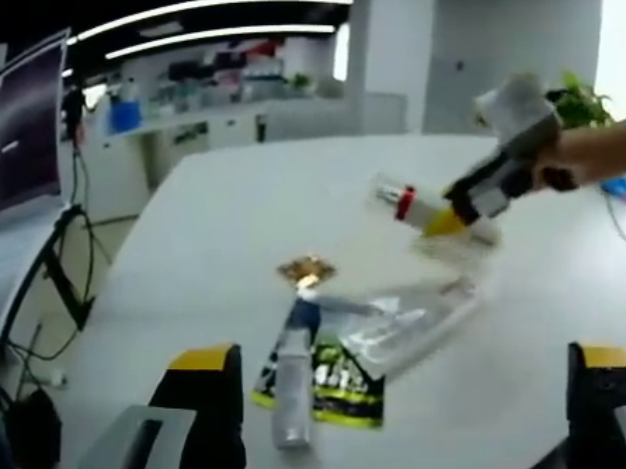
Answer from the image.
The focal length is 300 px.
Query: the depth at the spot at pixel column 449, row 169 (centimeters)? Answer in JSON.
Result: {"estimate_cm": 77.1}
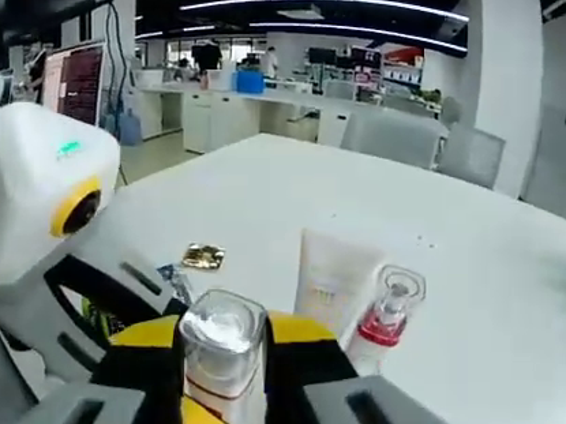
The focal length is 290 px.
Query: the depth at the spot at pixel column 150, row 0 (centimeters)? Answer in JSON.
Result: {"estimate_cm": 371.7}
